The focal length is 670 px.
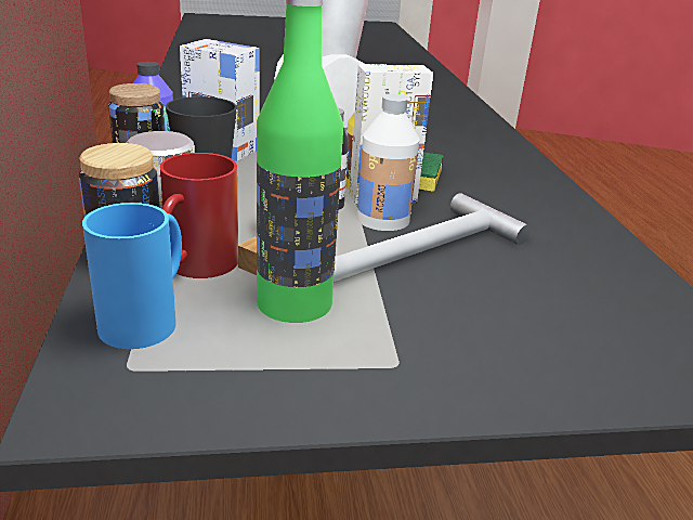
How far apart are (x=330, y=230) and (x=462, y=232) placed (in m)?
0.248

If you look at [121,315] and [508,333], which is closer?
[121,315]

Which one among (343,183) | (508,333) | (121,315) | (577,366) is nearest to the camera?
(121,315)

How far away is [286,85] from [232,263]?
235 mm

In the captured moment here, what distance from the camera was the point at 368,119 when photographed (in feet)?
2.735

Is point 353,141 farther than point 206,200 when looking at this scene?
Yes

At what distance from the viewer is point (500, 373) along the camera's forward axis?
0.593 metres

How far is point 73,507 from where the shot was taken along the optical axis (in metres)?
1.392

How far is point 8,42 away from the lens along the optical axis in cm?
141.7

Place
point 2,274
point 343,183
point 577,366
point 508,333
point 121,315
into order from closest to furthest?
point 121,315
point 577,366
point 508,333
point 343,183
point 2,274

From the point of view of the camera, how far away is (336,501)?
4.760 feet

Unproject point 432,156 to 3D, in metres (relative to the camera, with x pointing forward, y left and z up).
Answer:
(0.999, -0.129, 0.155)

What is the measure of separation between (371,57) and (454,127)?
0.558 metres

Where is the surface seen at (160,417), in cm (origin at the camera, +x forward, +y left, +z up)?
(51.7, 14.4, -12.2)

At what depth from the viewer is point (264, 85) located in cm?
139.8

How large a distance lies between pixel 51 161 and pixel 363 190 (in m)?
1.211

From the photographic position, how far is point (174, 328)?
2.032 feet

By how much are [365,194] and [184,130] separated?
24.0 cm

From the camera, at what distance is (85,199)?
667 millimetres

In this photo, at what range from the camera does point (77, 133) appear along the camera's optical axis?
2003mm

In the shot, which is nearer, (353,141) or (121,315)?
(121,315)

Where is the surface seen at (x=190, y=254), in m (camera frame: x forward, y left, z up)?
(0.687, 0.161, 0.006)

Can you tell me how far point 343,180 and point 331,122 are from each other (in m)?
0.297
